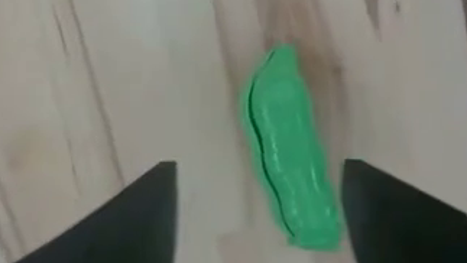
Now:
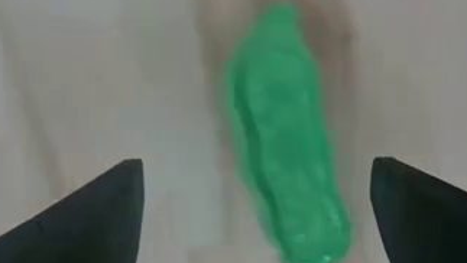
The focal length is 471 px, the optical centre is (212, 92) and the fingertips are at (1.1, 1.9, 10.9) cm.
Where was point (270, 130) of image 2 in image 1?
[274, 140]
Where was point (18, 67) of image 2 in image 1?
[95, 90]
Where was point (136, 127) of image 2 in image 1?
[175, 137]
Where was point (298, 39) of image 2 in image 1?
[294, 71]
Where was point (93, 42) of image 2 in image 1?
[146, 73]
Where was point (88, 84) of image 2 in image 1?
[143, 103]
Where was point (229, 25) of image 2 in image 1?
[244, 61]
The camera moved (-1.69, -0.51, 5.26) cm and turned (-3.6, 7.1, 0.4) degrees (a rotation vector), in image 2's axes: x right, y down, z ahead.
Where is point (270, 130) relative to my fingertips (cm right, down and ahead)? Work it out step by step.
Match in image 1: (274, 140)
Lens distortion: small
With the camera's turn undone = (274, 140) rotated by (3.6, -7.1, -0.4) degrees = (215, 110)
Disparity in x = 215 - 270 = -55 px
Pixels from centre = 215 - 212 = 3 px
Depth = (focal length · move right - pixels from centre · move ahead) / disparity = (471 · (-1.69) - 3 · 5.26) / (-55) = (-795.99 - 15.78) / (-55) = -811.77 / (-55) = 14.8 cm
Right of the camera = (x - centre x) · depth / focal length = (270 - 212) · 14.8 / 471 = 1.8 cm
Down from the camera = (y - centre y) · depth / focal length = (130 - 92) · 14.8 / 471 = 1.2 cm
From the fingertips = (right, down, depth) - fingertips = (1.8, 1.2, 14.8) - (1.1, 1.9, 10.9) = (0.7, -0.7, 3.9) cm
Between the fingers? no
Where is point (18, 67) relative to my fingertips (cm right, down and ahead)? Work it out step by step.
Match in image 1: (95, 90)
Lens distortion: small, but the shift is too small to rely on once the turn is undone
Depth ≈ 15.3 cm
Right of the camera = (x - centre x) · depth / focal length = (18 - 212) · 15.3 / 471 = -6.3 cm
Down from the camera = (y - centre y) · depth / focal length = (67 - 92) · 15.3 / 471 = -0.8 cm
From the fingertips = (right, down, depth) - fingertips = (-6.3, -0.8, 15.3) - (1.1, 1.9, 10.9) = (-7.4, -2.7, 4.4) cm
Between the fingers? no
